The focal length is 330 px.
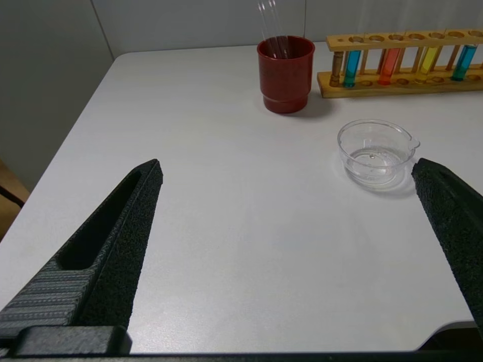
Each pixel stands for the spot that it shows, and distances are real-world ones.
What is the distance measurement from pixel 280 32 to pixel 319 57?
121 mm

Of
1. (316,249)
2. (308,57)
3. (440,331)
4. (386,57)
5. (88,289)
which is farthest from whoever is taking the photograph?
(386,57)

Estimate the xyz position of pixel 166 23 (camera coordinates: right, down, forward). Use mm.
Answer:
(-149, -315, 654)

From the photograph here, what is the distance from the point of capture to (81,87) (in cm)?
78.1

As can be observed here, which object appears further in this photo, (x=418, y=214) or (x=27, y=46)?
(x=27, y=46)

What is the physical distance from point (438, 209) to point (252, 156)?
12.88 inches

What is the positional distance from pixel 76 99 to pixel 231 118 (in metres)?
0.512

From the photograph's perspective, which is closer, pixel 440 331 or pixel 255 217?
pixel 440 331

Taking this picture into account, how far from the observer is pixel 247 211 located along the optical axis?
361 mm

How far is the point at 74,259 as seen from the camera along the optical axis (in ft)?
0.263

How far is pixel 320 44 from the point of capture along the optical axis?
0.621 m

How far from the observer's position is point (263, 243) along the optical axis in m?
0.330

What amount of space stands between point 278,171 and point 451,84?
315mm

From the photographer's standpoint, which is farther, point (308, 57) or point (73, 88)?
point (73, 88)

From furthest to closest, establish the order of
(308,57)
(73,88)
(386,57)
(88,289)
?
(73,88)
(386,57)
(308,57)
(88,289)

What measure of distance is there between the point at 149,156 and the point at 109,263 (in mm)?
376

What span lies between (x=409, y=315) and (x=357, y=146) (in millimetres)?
215

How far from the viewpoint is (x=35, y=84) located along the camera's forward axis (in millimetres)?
782

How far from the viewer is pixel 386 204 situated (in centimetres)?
34.7

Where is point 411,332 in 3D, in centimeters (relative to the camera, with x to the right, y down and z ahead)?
(13.9, 12.4, 25.4)

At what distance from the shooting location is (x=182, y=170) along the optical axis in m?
0.419

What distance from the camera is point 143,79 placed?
583 millimetres

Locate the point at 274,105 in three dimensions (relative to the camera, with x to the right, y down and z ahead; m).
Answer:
(0.050, -0.112, 0.479)
